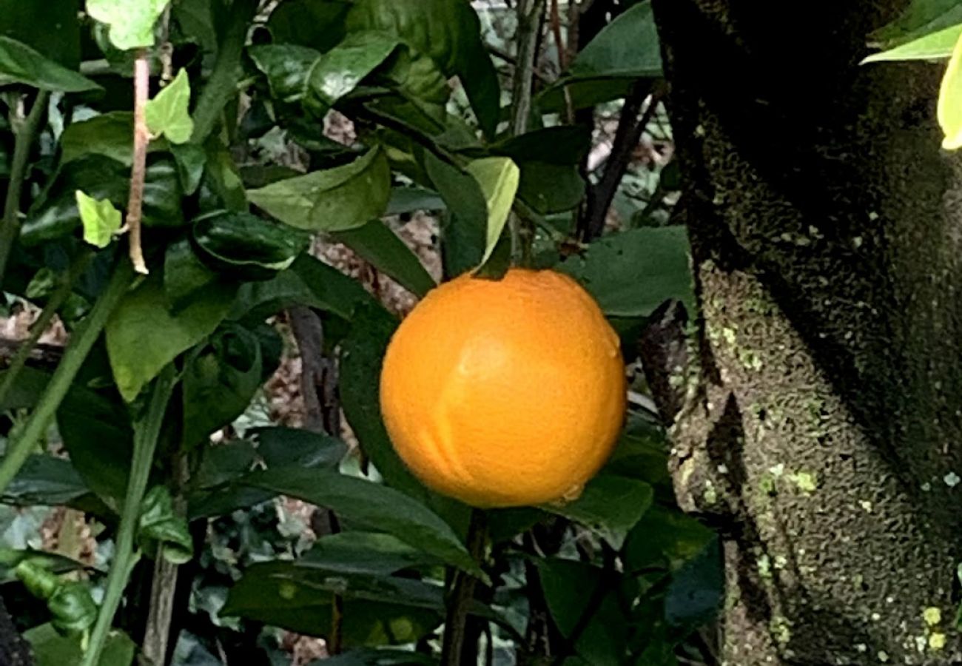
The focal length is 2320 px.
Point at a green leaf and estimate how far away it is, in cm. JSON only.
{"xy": [371, 510], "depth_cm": 83.3}
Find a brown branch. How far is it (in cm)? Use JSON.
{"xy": [138, 162], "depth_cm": 57.4}
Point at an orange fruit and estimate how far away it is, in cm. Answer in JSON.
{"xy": [504, 388], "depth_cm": 74.7}
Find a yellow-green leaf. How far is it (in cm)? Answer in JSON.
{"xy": [496, 194], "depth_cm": 69.3}
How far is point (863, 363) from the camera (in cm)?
65.7
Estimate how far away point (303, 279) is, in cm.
95.5
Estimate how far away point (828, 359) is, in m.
0.66
